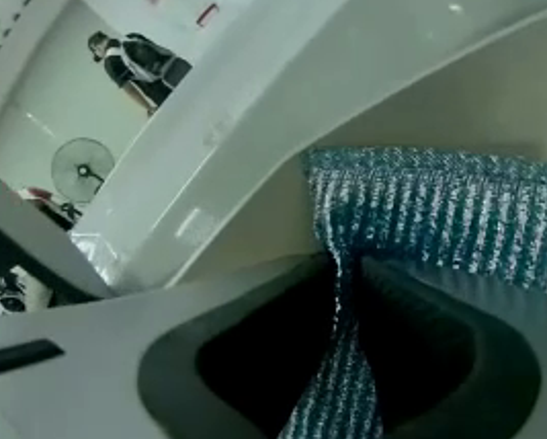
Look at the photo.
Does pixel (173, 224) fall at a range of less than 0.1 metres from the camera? no
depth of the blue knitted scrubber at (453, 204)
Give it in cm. The camera is 9.8 centimetres from the blue knitted scrubber at (453, 204).
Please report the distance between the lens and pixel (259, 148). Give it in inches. Roughly 5.3 inches.
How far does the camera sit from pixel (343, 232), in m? 0.116 metres.
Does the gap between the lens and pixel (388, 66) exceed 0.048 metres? yes
